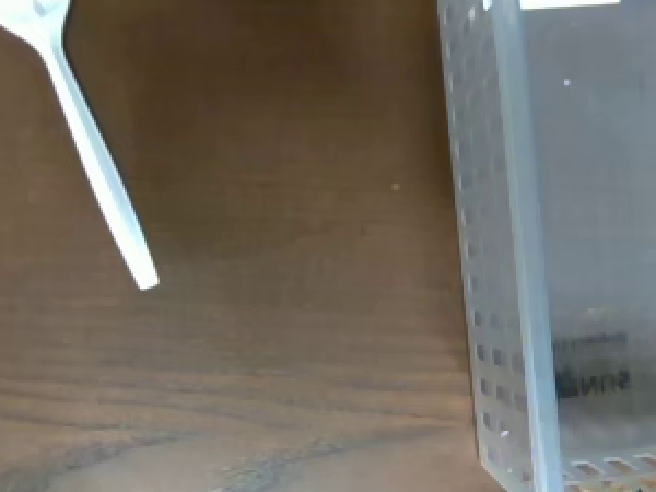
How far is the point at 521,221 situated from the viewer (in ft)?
0.691

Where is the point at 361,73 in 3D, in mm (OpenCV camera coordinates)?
(13, -71, 301)

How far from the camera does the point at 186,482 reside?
0.918ft

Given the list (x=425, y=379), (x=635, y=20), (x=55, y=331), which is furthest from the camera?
(x=635, y=20)

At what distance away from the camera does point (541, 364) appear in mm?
208

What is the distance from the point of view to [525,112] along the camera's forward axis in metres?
0.214

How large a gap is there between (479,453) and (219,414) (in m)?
0.110

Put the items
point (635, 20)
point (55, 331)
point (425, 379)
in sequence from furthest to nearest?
point (635, 20)
point (425, 379)
point (55, 331)

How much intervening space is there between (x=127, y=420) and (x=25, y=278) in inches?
2.76

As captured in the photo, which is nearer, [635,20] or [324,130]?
[324,130]

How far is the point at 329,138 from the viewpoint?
0.975 feet

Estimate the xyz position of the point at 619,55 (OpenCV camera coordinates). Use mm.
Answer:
(124, -81, 316)

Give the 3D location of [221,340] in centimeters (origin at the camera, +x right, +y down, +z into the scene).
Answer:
(-4.4, 3.8, 28.5)

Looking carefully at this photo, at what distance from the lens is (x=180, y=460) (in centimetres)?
28.0

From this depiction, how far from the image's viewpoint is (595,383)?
0.307 metres

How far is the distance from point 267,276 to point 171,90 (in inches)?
3.35

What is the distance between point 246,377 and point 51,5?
0.168 m

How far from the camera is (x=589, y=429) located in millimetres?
306

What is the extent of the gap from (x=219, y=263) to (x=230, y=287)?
0.011 m

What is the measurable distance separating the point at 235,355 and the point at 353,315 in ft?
0.168

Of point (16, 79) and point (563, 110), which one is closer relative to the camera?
point (16, 79)

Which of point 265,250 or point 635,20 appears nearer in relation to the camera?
point 265,250

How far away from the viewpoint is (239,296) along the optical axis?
0.288m
